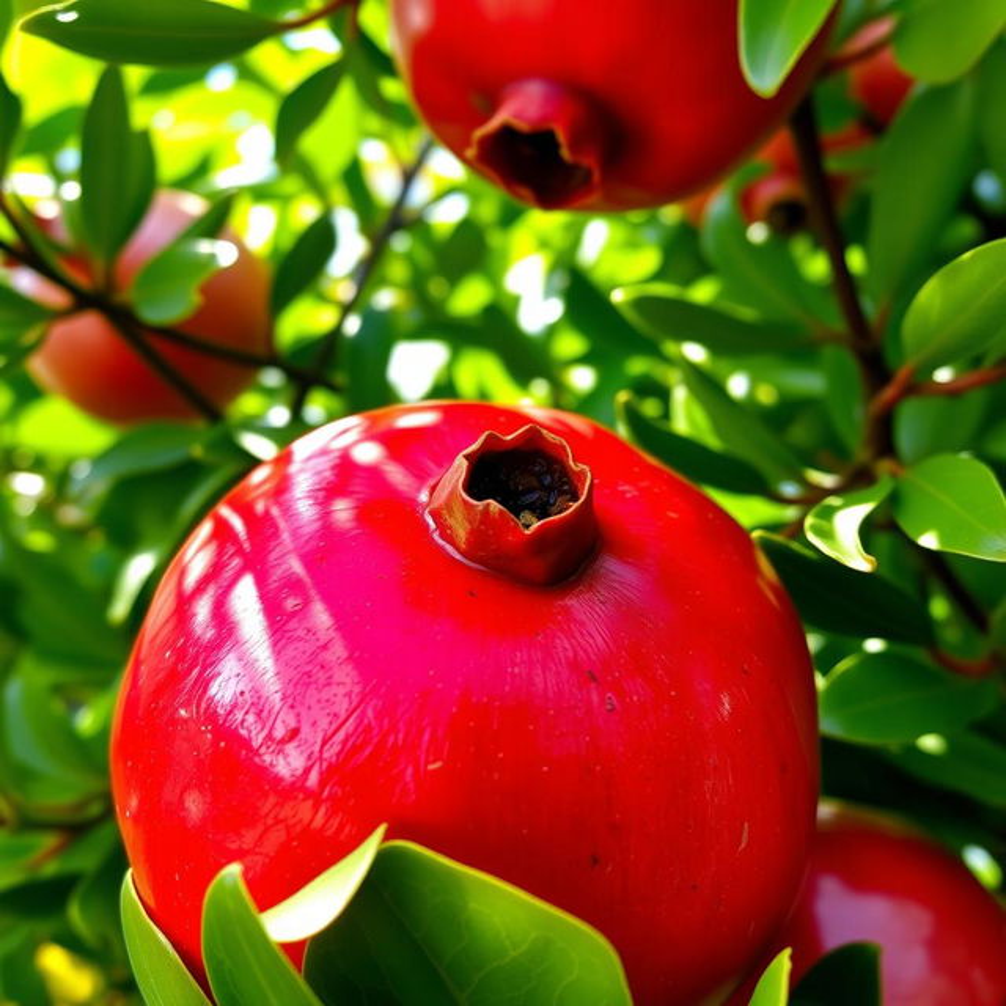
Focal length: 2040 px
depth to pixel (x=626, y=739)	32.2 centimeters
the green leaf at (x=918, y=183)–the red pomegranate at (x=107, y=354) distance	24.5 centimeters
camera-nearest of the red pomegranate at (x=107, y=354) and the green leaf at (x=918, y=183)	The green leaf
pixel (x=903, y=631) distance to camera	41.4 centimeters
